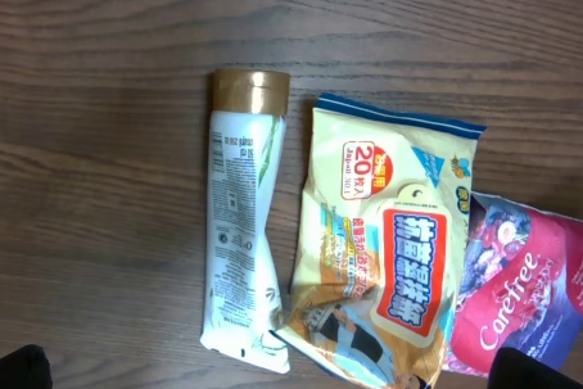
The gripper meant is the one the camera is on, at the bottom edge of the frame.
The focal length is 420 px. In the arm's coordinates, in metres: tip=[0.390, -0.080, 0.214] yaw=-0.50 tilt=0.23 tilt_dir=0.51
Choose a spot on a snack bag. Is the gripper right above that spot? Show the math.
Snack bag: at (384, 211)
Spot straight below the gripper: (226, 200)
Offset right in the picture ≈ 0.105 m
Offset up in the picture ≈ -0.007 m
Picture right, in the arm's axes = (cos(yaw), sin(yaw)) = (cos(-0.50), sin(-0.50)) = (0.878, -0.479)
Picture up, in the arm's axes = (-sin(yaw), cos(yaw)) = (0.479, 0.878)
Move = offset right × picture right + offset up × picture up = 0.105 × (0.878, -0.479) + (-0.007) × (0.479, 0.878) = (0.089, -0.056) m
Goal = tip + move = (0.390, -0.080) + (0.089, -0.056) = (0.479, -0.136) m
Distance to move = √(0.089² + (-0.056)²) = 0.105 m
Lined up (within 0.02 m)? 0.105 ≥ 0.02, so no
